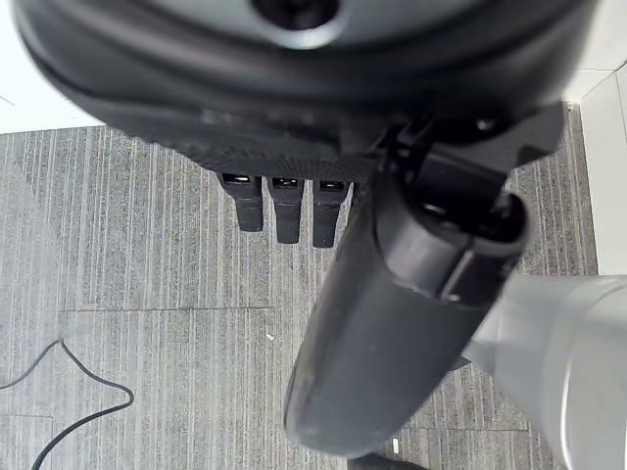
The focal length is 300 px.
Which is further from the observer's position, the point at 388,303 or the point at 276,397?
the point at 276,397

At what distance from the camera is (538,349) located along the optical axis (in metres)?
0.147

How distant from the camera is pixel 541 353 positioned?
144 mm

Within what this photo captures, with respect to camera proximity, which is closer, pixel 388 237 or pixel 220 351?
pixel 388 237

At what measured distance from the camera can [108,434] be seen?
644mm

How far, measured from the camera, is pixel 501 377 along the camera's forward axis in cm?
17.2

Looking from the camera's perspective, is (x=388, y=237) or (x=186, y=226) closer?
(x=388, y=237)

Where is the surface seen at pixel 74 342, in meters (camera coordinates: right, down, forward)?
(-0.568, 0.216, 0.674)

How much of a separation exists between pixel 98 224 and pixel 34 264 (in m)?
0.176

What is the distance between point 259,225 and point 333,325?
10.7 cm

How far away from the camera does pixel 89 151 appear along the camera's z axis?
0.706 m

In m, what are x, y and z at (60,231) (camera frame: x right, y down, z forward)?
(-0.616, -0.034, 0.692)

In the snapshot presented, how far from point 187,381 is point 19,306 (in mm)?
440

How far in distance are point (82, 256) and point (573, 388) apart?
86.7 centimetres

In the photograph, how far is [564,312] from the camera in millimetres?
139

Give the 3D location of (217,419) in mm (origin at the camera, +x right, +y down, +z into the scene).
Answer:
(-228, 362, 627)

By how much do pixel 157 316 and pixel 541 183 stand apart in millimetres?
870

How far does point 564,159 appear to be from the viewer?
24.61 inches

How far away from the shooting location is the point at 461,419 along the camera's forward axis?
1.900ft

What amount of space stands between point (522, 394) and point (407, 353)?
0.134 metres

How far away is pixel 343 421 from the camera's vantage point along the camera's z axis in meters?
0.077
